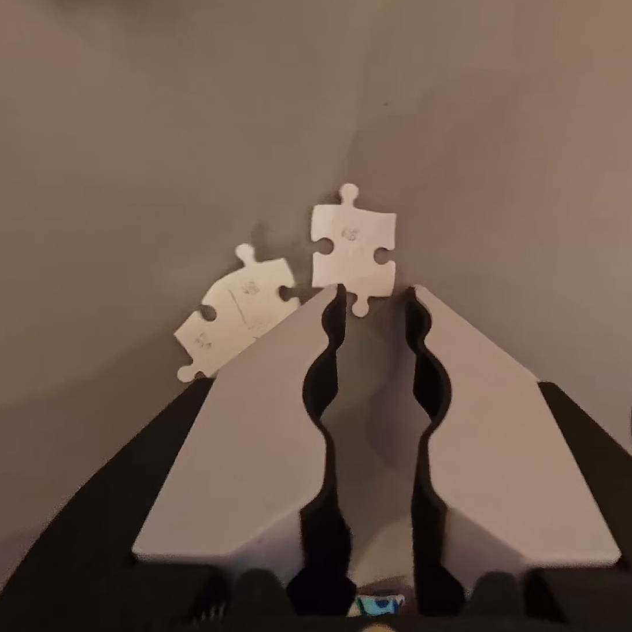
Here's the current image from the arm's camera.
Q: depth of the spot at <361, 394>
Answer in mm. Write numbers in words.
A: one hundred fifty-nine millimetres
Q: Compute the depth of the spot at <558, 124> in camera coordinates. Answer in mm. Write numbers in words.
A: one hundred forty millimetres
Q: In three-dimensional space, how far apart are the spot at <525, 106> and the spot at <361, 394>? Answer in mm. Write numbers in words.
A: one hundred seven millimetres
Q: In terms of distance from the camera, does the spot at <361, 29> exceed the spot at <519, 408>? (Y/N)
A: Y
Q: How far does the spot at <207, 49> lie from the point of view of this shot? Answer in mm. Write numbers in words.
A: one hundred sixty-one millimetres
